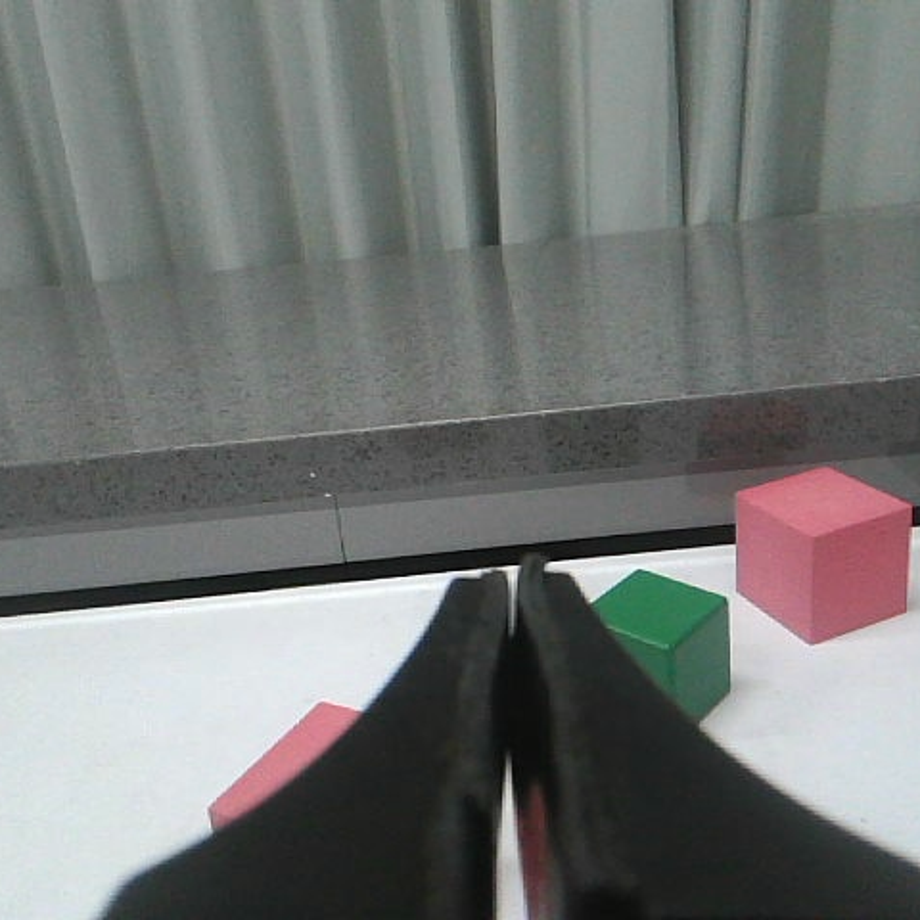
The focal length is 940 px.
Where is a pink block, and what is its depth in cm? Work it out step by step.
Location: (825, 537)
Edges: (824, 468), (824, 639)
Size in the image = 639 − 468 = 171 px
Real size ≈ 8.7 cm
Depth = focal length × real size ÷ size in the image = 940 × 8.7 ÷ 171 = 47.8 cm
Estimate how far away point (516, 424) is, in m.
0.527
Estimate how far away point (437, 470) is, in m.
0.538
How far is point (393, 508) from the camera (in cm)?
55.6
